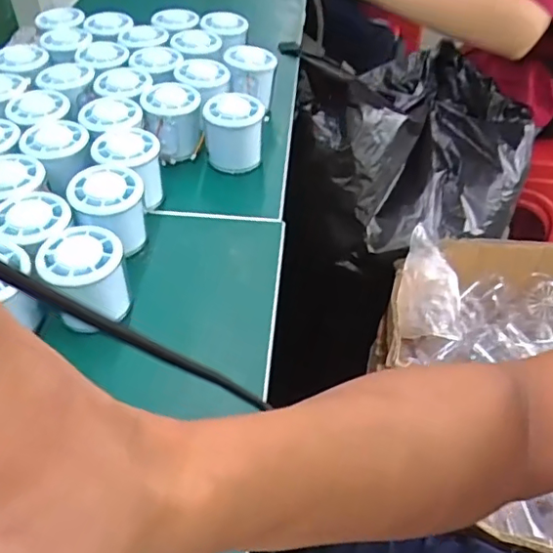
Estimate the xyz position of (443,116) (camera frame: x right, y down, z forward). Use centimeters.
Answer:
(27.9, -26.8, 93.3)

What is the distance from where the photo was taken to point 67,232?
399 millimetres

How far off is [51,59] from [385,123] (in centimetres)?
40.8

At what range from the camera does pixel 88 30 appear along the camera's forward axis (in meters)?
0.636

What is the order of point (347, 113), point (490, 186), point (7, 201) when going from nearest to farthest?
point (7, 201)
point (347, 113)
point (490, 186)

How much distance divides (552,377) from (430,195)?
1.967 ft

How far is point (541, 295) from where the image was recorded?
29.88 inches

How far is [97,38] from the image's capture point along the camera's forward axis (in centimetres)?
62.6

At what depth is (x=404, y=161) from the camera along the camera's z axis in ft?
2.844

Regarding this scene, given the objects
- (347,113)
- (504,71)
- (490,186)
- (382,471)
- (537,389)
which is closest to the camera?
(382,471)

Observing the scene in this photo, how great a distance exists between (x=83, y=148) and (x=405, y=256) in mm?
478

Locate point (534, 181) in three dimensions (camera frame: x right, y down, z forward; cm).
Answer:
(49.0, -18.1, 105.5)

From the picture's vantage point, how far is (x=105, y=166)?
1.483 ft

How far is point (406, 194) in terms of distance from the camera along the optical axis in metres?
1.132

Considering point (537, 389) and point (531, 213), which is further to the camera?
point (531, 213)

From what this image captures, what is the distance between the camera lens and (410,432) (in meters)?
0.221

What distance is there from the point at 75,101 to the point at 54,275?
0.253 meters

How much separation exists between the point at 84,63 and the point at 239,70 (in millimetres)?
159

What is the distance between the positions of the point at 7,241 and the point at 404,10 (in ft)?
1.986

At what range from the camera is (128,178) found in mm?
443

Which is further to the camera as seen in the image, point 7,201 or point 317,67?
point 317,67

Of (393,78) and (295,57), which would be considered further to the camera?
(393,78)

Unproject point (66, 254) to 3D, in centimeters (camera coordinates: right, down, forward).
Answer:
(-14.5, -1.5, 38.4)
